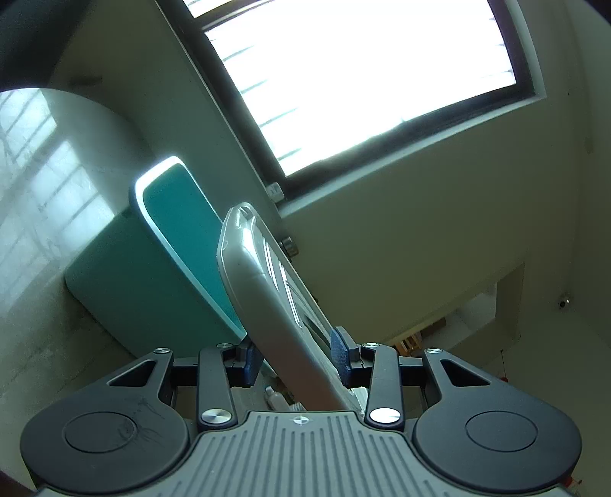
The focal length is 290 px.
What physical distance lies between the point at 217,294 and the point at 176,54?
0.706 m

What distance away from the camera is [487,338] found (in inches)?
72.65

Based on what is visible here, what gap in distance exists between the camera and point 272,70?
0.839m

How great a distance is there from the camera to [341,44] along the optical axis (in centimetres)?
82.0

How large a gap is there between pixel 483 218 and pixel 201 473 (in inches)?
52.57

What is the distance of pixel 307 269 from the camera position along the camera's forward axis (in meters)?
1.003

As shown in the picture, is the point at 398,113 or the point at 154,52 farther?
the point at 398,113

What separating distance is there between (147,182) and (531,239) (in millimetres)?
1712

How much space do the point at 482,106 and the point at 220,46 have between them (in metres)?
1.118

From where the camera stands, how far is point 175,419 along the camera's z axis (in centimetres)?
5.7

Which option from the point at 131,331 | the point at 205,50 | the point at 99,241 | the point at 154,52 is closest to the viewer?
the point at 99,241

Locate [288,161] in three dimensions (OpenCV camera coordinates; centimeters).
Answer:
(-4.6, -38.8, 101.3)

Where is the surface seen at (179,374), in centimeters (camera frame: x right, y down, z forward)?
(-4.4, 3.9, 9.3)

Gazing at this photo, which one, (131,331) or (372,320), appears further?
(372,320)

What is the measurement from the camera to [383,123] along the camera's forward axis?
3.278 ft

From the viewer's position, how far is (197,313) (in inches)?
12.09

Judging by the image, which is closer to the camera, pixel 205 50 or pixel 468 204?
pixel 205 50

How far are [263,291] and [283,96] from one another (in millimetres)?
997

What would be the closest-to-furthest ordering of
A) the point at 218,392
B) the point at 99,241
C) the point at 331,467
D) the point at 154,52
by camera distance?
the point at 331,467, the point at 218,392, the point at 99,241, the point at 154,52

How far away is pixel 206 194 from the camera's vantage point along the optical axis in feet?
2.699

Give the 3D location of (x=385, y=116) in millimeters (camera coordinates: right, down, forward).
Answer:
(333, -592, 985)

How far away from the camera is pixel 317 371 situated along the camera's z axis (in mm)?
115

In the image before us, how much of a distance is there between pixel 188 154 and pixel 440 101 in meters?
1.032
